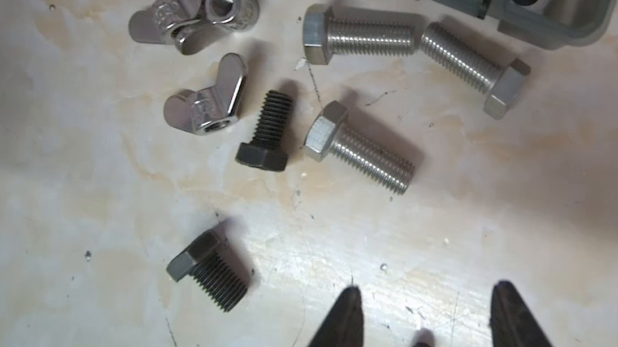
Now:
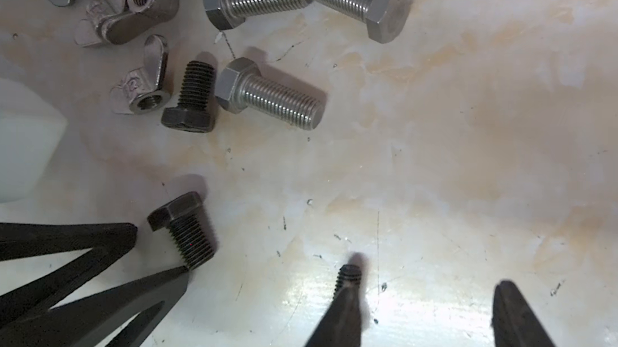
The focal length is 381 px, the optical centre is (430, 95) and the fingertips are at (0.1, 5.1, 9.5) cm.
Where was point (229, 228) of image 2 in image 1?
[289, 276]
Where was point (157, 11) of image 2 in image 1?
[236, 22]
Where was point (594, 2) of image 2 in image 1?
out of view
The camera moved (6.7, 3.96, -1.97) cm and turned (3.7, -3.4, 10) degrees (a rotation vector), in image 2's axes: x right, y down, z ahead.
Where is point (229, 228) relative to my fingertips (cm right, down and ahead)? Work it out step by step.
Same point in image 1: (289, 276)
Lens distortion: small
With the camera's turn undone = (289, 276) rotated by (-3.7, 3.4, -10) degrees = (346, 324)
Shift in x = 346 - 229 = 117 px
Pixels from centre = 346 - 430 = -84 px
Depth = (focal length * move right - pixels from centre * move ahead) / shift = (381 * 6.7 - (-84) * (-1.97)) / 117 = (2552.7 - 165.48) / 117 = 2387.22 / 117 = 20.4 cm
Right of the camera ≈ -10.8 cm
Down from the camera ≈ 6.6 cm
From the fingertips = (right, down, depth) - fingertips = (-10.8, 6.6, 20.4) - (0.1, 5.1, 9.5) = (-10.9, 1.5, 10.9) cm
If I closed now, would that point be between the fingertips? no
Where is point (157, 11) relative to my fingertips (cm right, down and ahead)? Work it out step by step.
Same point in image 1: (236, 22)
Lens distortion: small
With the camera's turn undone = (236, 22) rotated by (-3.7, 3.4, -10) degrees = (258, 80)
Shift in x = 258 - 157 = 101 px
Pixels from centre = 258 - 430 = -172 px
Depth = (focal length * move right - pixels from centre * move ahead) / shift = (381 * 6.7 - (-172) * (-1.97)) / 101 = (2552.7 - 338.84) / 101 = 2213.86 / 101 = 21.9 cm
Right of the camera ≈ -15.7 cm
Down from the camera ≈ -4.5 cm
From the fingertips = (right, down, depth) - fingertips = (-15.7, -4.5, 21.9) - (0.1, 5.1, 9.5) = (-15.8, -9.6, 12.4) cm
If I closed now, would that point be between the fingertips? no
